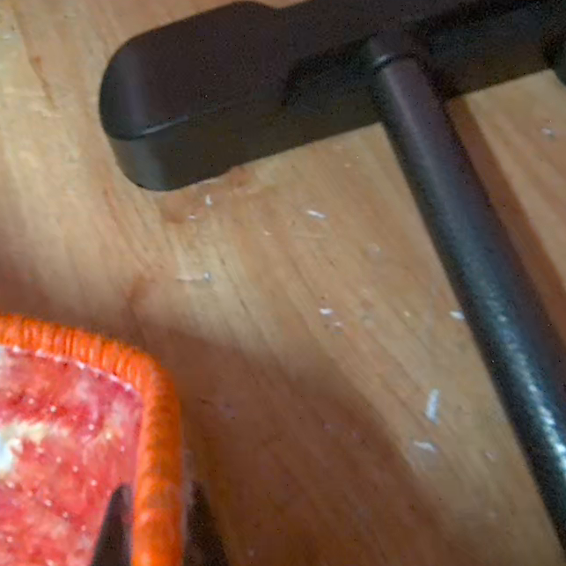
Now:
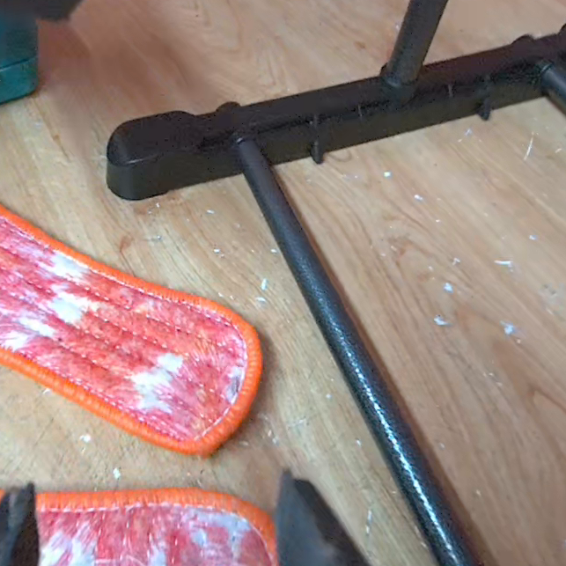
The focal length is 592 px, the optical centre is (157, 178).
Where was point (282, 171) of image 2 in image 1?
[480, 109]
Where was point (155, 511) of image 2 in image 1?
out of view
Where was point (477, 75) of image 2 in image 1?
out of view
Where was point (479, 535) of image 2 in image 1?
out of view
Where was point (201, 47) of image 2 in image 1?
out of view
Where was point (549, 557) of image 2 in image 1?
out of view
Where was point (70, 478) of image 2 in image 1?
out of view
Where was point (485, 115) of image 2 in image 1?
out of view
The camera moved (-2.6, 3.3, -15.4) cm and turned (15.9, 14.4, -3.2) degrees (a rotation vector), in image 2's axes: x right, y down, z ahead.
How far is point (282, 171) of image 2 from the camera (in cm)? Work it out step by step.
In image 1: (480, 109)
Lens distortion: small
Corrected for the turn = (480, 109) rotated by (-15.9, -14.4, 3.2) degrees = (307, 287)
Disparity in y = 287 - 171 = 116 px
Pixels from centre = 287 - 178 = 109 px
Depth = (focal length × move down - pixels from centre × move ahead) / disparity = (592 × 3.3 - 109 × (-15.4)) / 116 = (1953.6 - (-1678.6)) / 116 = 3632.2 / 116 = 31.3 cm
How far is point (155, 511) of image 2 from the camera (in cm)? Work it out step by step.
In image 1: out of view, so can't triangulate
Depth ≈ 20.0 cm
